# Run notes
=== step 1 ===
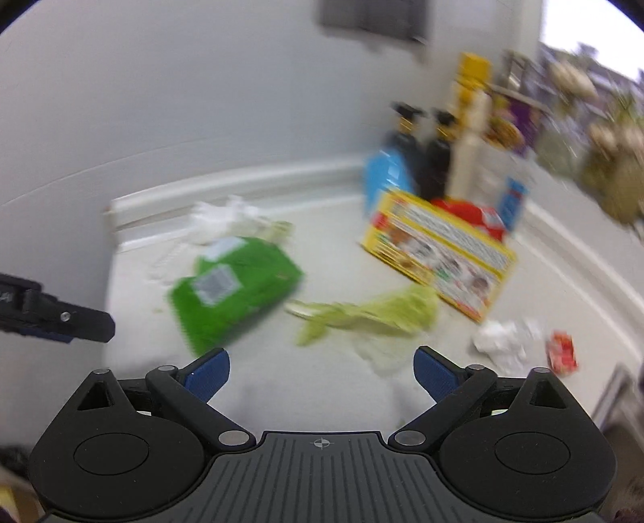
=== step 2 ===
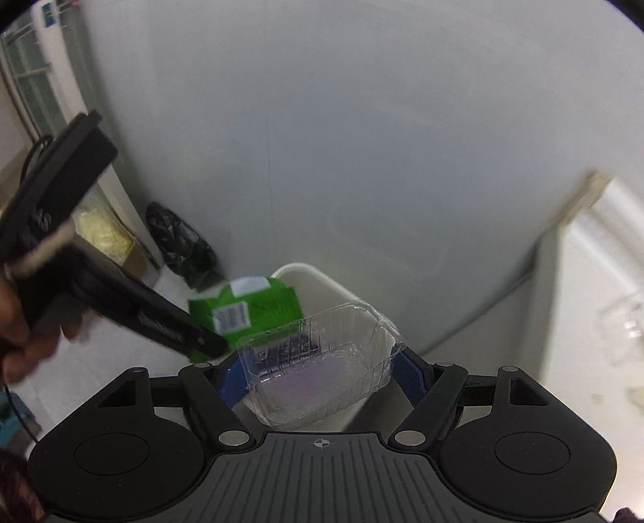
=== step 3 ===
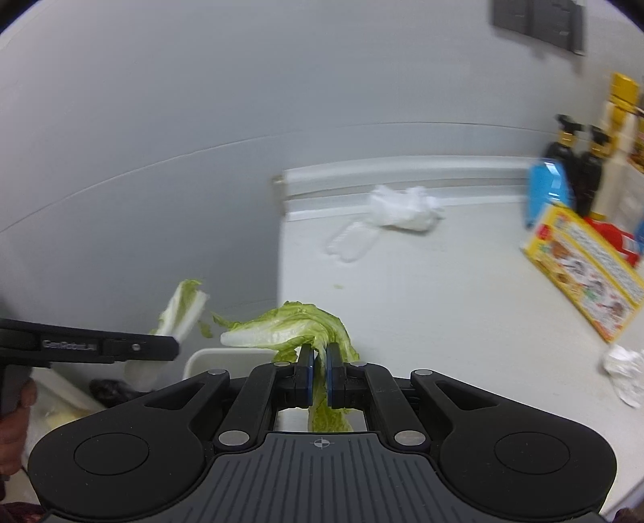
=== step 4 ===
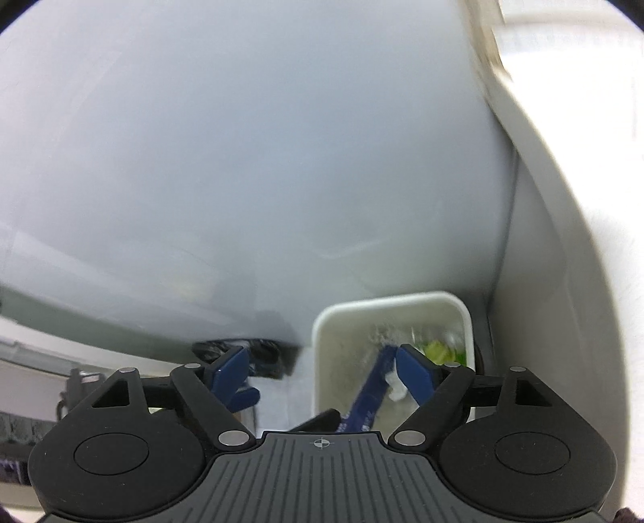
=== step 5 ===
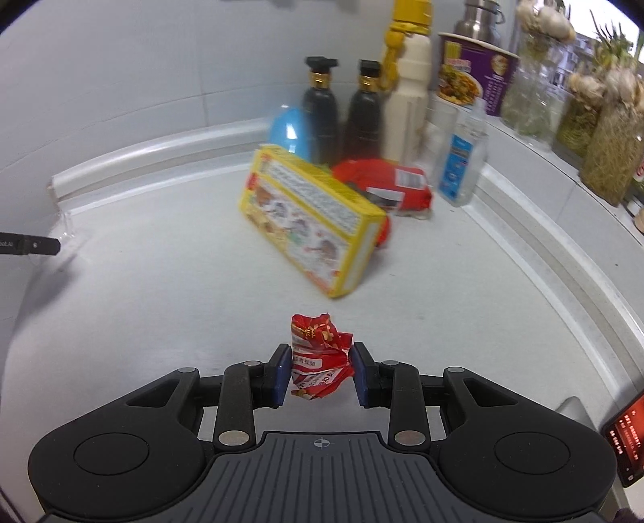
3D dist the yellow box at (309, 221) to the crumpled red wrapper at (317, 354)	13.3 centimetres
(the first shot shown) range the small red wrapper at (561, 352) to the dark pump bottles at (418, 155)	31.7 centimetres
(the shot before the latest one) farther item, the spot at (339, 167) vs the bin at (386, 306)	the bin at (386, 306)
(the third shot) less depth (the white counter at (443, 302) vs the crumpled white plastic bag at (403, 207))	the white counter
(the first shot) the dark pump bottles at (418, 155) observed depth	39.0 centimetres
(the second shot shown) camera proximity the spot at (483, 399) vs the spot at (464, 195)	the spot at (483, 399)
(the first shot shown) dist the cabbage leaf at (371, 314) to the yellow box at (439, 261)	9.9 centimetres
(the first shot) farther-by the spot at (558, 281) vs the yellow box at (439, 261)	4.8 centimetres
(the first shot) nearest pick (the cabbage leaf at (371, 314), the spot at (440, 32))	the cabbage leaf at (371, 314)
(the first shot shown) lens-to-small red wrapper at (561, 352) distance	22.7 centimetres
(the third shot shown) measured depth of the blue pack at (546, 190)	29.9 centimetres
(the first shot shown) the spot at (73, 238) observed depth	29.8 centimetres
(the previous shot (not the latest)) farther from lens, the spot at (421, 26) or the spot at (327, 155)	the spot at (327, 155)
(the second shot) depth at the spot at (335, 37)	20.2 centimetres
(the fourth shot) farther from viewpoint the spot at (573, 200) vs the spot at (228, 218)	the spot at (228, 218)
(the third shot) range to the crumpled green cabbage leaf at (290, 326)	15.0 centimetres
